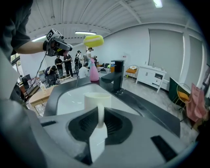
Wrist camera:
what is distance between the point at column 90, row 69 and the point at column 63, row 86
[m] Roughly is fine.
0.3 m
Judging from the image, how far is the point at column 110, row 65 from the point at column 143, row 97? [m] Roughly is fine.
2.8 m
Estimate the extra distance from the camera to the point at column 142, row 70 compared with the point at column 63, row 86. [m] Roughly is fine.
1.2 m
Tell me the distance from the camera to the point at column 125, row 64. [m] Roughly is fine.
2.4 m
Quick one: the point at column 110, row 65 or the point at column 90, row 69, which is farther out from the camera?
the point at column 110, row 65
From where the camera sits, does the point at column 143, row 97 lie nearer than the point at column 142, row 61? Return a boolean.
true
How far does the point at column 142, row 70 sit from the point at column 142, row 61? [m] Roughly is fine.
0.6 m
